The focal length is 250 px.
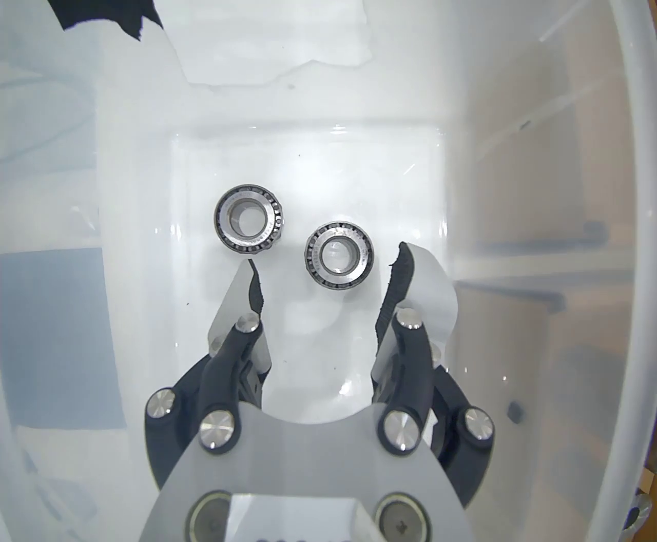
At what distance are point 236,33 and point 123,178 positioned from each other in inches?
4.49

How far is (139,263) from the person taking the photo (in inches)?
5.83

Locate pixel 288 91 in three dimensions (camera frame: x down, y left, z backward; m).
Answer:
(-0.103, 0.020, -0.145)

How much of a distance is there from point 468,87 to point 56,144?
0.252 metres

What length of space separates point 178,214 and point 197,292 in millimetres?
49

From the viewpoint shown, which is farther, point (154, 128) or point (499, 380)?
point (154, 128)

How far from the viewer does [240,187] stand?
0.438 feet

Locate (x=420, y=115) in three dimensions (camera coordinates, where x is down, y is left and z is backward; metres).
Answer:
(-0.088, -0.060, -0.145)

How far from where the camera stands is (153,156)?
0.478 ft

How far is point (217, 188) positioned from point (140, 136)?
5.7 centimetres

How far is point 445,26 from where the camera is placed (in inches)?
5.63

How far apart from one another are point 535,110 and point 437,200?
0.216ft

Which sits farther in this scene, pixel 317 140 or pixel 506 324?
pixel 317 140

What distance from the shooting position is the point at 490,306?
0.389 feet

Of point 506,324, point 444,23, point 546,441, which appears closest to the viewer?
point 546,441

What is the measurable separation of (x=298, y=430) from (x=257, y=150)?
0.470 ft

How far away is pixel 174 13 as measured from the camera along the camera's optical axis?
5.60 inches

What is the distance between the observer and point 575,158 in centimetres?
7.5

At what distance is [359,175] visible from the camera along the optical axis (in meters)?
0.148

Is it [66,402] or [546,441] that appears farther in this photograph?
[66,402]

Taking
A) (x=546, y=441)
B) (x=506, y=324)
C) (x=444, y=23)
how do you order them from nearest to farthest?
(x=546, y=441) → (x=506, y=324) → (x=444, y=23)

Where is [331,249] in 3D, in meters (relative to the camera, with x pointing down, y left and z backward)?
(-0.007, -0.006, -0.149)

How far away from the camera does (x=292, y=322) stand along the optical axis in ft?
0.497
